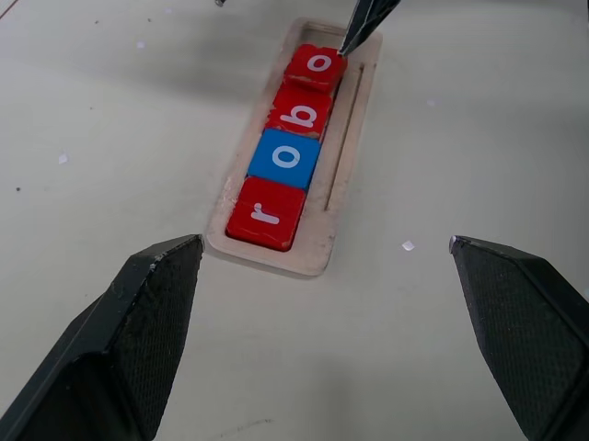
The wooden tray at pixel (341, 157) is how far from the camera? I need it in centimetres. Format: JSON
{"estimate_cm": 19.2}

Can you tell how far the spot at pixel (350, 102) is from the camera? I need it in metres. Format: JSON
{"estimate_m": 0.209}

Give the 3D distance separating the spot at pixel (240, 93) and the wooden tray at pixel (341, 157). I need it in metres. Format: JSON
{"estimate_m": 0.073}

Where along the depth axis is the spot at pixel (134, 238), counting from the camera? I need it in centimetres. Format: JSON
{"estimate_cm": 17.2}

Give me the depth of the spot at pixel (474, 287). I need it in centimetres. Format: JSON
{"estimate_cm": 8.9}

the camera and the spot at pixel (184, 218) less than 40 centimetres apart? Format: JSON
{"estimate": true}

